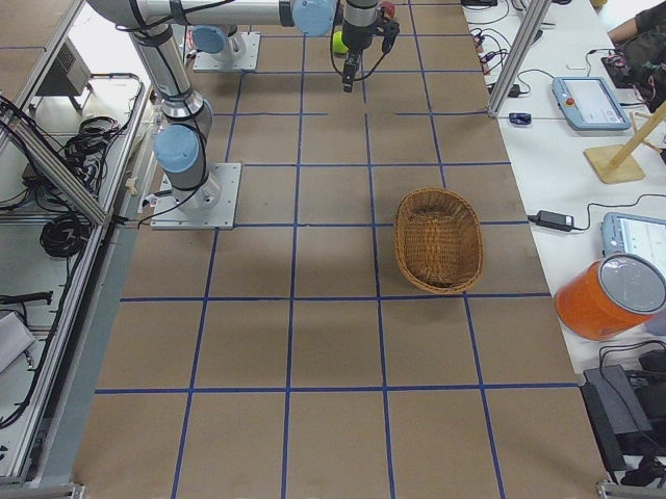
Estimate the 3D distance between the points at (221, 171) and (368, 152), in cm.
50.4
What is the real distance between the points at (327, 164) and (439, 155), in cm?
38.7
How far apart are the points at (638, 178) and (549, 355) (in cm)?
82.2
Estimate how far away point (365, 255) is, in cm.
112.8
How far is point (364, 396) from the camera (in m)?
0.937
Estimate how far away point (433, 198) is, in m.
1.172
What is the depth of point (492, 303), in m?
1.052
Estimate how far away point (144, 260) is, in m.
1.120
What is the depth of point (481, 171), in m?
1.282
